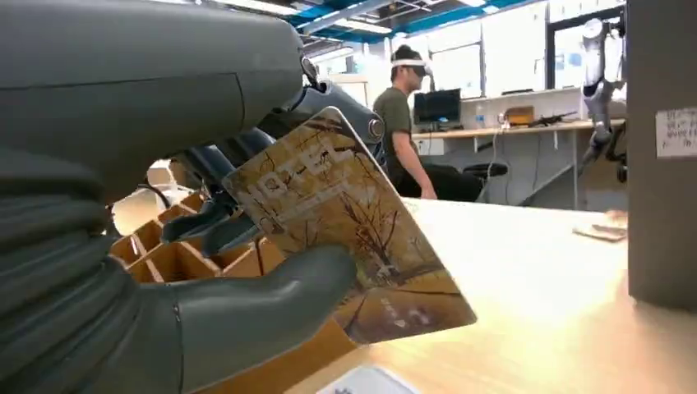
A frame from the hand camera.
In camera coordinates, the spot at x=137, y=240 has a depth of 311 mm.
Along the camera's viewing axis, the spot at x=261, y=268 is 197 mm out.
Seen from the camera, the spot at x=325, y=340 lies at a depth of 223 mm.
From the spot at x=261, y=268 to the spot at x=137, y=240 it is 182 mm.
